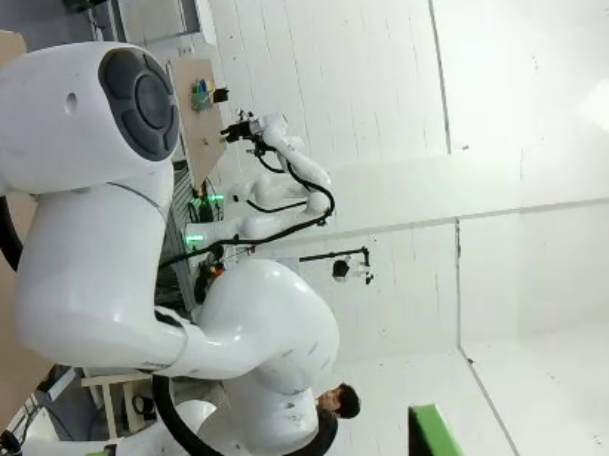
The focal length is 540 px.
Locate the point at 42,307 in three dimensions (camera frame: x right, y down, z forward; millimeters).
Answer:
(-167, 48, 312)

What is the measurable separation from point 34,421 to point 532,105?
13.073 ft

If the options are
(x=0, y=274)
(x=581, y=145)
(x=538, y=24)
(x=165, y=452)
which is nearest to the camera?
(x=0, y=274)

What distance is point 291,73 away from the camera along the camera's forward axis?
380.7cm

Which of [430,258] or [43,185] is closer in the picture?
[43,185]

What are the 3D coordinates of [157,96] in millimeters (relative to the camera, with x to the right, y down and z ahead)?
(-84, -78, 301)

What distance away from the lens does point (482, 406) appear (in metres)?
3.698

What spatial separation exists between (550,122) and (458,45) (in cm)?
95.3

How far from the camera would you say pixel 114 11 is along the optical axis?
3.601 metres

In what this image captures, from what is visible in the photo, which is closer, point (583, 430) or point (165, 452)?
point (165, 452)

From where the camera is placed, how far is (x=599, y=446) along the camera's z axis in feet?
9.918

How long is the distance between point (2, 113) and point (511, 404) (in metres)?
4.037

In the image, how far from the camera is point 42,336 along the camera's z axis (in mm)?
317

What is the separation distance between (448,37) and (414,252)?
5.533ft

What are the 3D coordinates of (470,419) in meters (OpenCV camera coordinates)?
(1.222, 1.346, 3.589)

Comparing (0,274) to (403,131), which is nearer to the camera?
(0,274)

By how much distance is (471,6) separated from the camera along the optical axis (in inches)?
143.38

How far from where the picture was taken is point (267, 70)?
3.800 meters

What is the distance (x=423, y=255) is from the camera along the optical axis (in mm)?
4251

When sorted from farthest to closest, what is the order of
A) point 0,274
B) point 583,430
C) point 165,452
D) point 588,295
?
point 588,295 → point 583,430 → point 165,452 → point 0,274

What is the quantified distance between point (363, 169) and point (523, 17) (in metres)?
1.739

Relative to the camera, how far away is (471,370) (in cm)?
412.7

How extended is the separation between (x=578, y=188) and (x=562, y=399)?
1.696 meters
